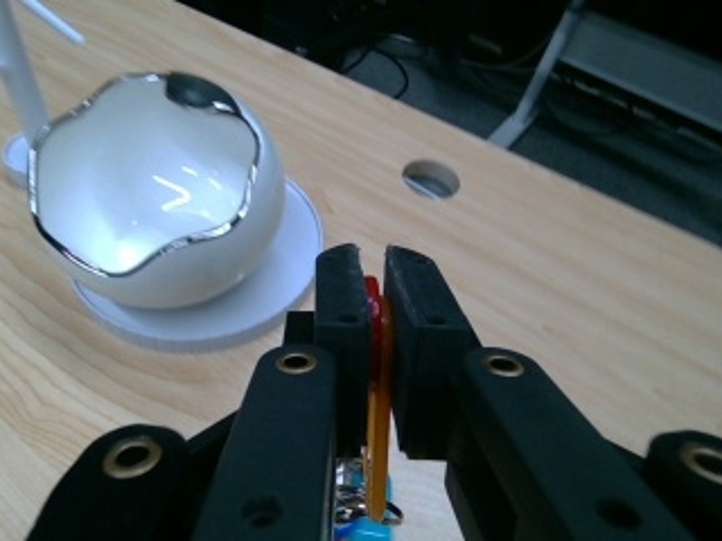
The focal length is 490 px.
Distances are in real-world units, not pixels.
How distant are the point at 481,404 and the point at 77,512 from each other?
49mm

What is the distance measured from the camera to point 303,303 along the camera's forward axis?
0.321 meters

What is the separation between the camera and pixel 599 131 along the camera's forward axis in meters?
1.778

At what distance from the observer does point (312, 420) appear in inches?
2.37

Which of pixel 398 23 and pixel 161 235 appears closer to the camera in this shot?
pixel 161 235

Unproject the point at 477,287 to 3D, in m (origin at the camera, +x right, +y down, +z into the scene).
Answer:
(0.082, 0.012, 0.355)

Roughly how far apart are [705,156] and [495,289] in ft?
6.103

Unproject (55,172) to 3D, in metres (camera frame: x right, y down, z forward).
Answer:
(-0.172, -0.055, 0.264)

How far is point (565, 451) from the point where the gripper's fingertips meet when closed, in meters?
0.062

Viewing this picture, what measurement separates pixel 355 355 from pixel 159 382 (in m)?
0.228

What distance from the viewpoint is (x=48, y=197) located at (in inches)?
10.12

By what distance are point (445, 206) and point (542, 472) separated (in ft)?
1.188

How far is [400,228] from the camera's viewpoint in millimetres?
379

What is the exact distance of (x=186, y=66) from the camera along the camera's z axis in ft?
1.547

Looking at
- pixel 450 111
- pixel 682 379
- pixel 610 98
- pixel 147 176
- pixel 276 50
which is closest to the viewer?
pixel 147 176

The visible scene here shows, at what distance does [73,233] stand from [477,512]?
0.267 meters

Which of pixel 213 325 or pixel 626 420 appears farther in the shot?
pixel 626 420

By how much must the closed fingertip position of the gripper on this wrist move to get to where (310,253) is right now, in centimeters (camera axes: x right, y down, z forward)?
(-3.6, -1.8, 21.7)

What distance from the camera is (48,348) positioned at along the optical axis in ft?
0.892

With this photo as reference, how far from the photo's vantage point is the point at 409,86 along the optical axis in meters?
1.736

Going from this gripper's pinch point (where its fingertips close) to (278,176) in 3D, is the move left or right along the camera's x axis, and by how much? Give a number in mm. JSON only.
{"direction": "left", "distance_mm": 46}

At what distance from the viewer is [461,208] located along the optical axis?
40.5 centimetres

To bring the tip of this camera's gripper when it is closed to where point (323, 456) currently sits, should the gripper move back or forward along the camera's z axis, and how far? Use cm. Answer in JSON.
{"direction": "back", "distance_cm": 5.8}

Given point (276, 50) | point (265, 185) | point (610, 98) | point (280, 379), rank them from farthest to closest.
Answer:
point (610, 98) → point (276, 50) → point (265, 185) → point (280, 379)

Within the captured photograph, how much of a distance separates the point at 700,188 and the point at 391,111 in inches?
63.53

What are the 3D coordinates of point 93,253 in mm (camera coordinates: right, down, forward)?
(-148, -9, 261)

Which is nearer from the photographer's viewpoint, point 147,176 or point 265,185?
point 265,185
